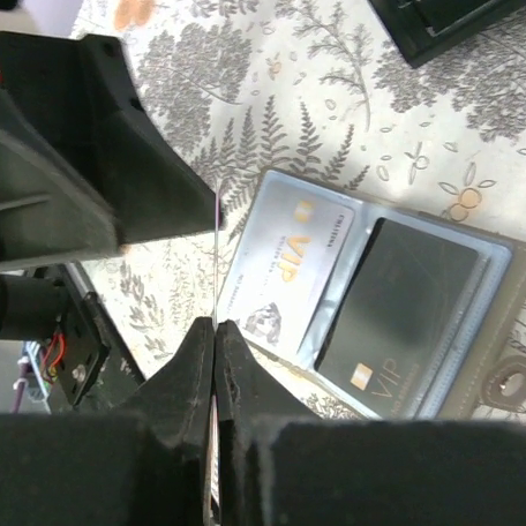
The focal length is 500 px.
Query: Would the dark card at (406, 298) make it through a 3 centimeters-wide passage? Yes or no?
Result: no
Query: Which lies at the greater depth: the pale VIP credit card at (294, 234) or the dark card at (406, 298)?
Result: the pale VIP credit card
